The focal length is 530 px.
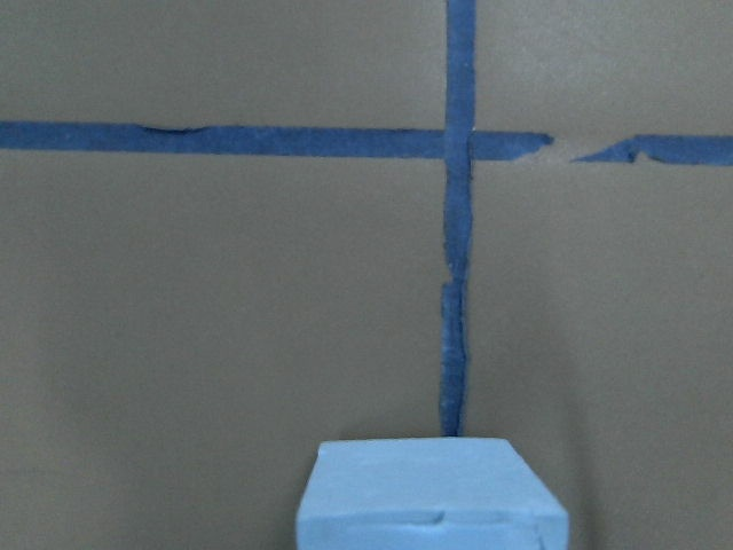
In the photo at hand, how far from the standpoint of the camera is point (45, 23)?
0.605 ft

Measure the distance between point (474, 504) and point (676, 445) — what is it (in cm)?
8.8

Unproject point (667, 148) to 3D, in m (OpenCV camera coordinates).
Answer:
(0.102, -0.043, 0.180)

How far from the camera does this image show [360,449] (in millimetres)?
165

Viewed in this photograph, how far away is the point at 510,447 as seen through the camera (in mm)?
164

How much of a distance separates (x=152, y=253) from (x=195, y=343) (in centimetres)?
3.4

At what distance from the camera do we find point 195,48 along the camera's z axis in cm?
18.4

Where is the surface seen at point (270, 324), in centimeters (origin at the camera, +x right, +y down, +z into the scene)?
(-3.3, 1.7, 17.9)

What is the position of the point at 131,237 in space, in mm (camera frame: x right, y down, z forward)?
(-81, -12, 180)

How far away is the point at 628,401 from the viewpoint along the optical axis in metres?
0.18

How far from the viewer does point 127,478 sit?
0.18 meters

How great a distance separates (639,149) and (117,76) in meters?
0.18

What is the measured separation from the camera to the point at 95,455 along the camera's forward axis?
177 mm

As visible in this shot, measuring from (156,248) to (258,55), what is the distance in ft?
0.25

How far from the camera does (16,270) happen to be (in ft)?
0.59

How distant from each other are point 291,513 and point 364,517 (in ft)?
0.19

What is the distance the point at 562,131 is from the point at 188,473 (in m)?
0.17

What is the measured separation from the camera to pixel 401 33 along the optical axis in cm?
18.3
